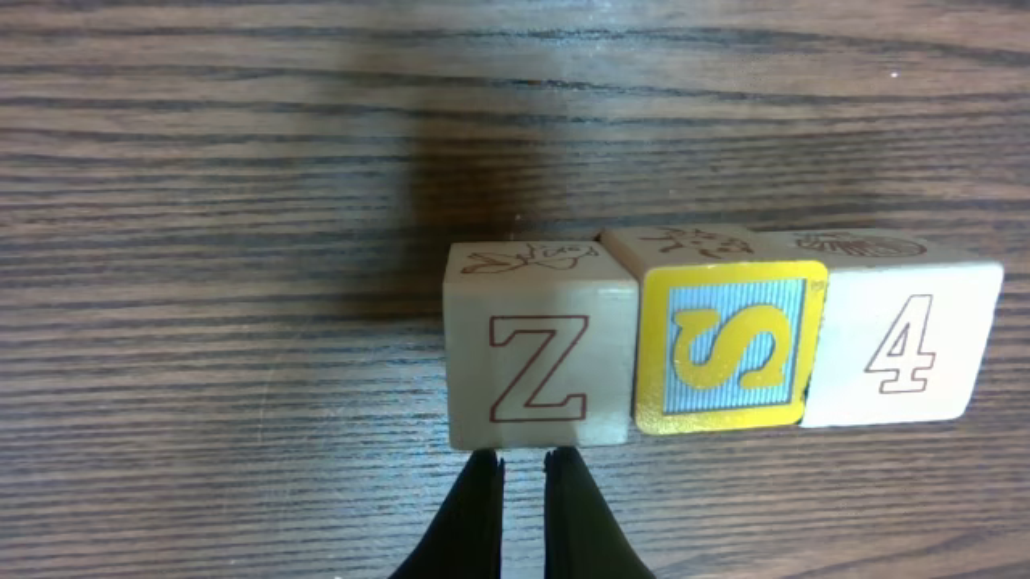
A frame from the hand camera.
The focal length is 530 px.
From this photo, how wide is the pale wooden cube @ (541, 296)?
28 millimetres.

